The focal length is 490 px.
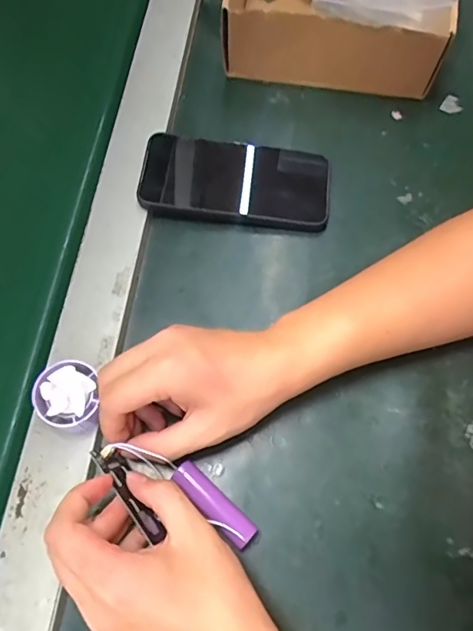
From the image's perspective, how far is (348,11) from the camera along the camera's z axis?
404 mm

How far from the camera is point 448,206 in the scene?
1.447 feet

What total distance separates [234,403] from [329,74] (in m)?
0.333

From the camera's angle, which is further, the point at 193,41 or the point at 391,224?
the point at 193,41

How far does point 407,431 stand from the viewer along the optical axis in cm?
35.9

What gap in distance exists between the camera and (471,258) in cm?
34.9

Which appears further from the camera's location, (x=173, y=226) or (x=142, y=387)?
(x=173, y=226)

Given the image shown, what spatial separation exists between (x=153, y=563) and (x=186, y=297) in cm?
20.2

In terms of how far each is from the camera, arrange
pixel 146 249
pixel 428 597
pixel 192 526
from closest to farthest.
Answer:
pixel 192 526 < pixel 428 597 < pixel 146 249

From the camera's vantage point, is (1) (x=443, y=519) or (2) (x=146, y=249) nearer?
(1) (x=443, y=519)

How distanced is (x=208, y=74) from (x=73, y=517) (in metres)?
0.410

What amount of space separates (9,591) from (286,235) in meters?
0.325

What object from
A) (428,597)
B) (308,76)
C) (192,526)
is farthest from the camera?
(308,76)

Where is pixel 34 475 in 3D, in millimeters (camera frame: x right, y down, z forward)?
(-139, 111, 339)

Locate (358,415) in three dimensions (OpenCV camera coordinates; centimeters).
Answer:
(9.1, 7.4, 36.4)

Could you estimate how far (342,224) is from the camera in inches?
16.59

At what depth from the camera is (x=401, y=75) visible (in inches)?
17.84

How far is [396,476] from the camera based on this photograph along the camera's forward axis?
0.348 meters

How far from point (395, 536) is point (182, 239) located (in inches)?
10.89

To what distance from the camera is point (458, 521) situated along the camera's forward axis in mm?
336

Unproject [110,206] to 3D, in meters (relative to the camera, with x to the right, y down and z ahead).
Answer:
(-0.107, -0.093, 0.418)

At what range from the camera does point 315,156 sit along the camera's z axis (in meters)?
0.440

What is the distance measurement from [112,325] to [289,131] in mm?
240
